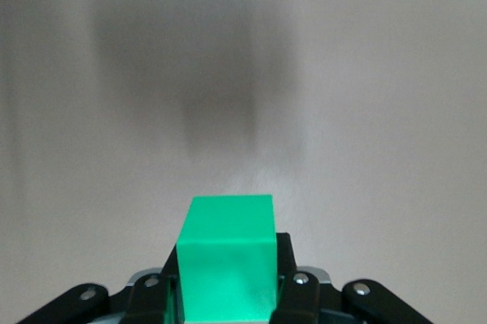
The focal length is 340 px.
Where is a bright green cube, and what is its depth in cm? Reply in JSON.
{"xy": [226, 244], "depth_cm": 11.6}
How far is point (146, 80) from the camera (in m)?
0.252
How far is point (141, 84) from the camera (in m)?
0.252
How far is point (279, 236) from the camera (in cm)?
15.1
